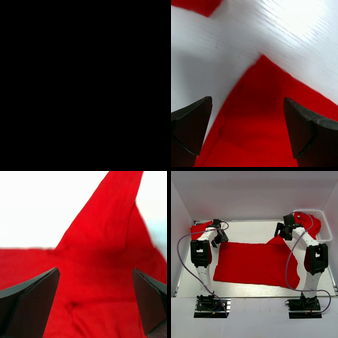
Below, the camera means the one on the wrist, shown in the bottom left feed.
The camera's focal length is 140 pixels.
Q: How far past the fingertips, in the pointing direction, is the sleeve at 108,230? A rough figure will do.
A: 4 in.
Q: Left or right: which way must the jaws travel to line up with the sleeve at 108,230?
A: Right.
